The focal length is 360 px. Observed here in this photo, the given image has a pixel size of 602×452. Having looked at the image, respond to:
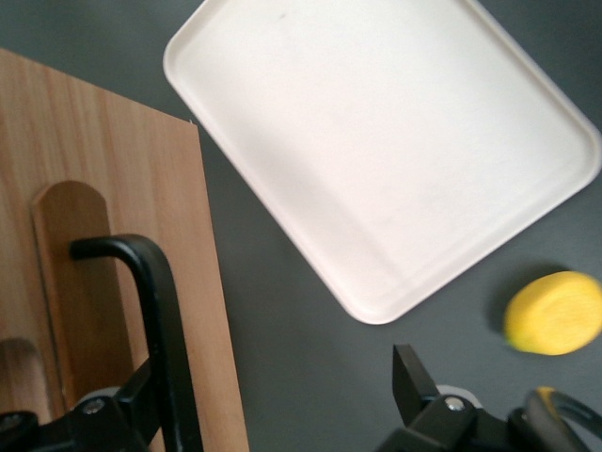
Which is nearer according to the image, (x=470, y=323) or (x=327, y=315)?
(x=470, y=323)

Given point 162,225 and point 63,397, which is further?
point 162,225

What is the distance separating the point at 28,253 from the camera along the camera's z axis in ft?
0.401

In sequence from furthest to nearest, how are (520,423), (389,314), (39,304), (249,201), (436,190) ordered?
(249,201)
(389,314)
(436,190)
(39,304)
(520,423)

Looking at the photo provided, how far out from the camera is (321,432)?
1.316 ft

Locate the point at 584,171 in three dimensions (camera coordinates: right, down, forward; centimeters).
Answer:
(24.3, -4.7, 31.2)

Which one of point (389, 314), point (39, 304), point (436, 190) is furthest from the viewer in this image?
point (389, 314)

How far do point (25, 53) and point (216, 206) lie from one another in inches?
12.94

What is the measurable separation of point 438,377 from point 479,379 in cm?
3.8

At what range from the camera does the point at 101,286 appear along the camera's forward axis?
0.147m

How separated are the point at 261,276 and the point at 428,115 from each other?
0.239 m

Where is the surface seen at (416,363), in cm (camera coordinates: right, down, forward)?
(3.7, 4.6, 12.1)

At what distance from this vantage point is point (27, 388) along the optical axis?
0.392 feet

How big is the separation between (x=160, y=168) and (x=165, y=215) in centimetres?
2.8

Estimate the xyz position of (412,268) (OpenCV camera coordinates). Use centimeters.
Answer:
(10.6, 4.2, 35.7)

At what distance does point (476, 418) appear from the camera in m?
0.092

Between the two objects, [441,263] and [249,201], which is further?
[249,201]

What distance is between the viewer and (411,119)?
13.56 inches

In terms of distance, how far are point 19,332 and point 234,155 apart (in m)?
0.301

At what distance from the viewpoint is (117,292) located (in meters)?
0.157

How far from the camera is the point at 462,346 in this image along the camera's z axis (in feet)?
1.162

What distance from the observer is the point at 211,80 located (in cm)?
39.4

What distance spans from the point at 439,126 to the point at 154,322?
0.309m
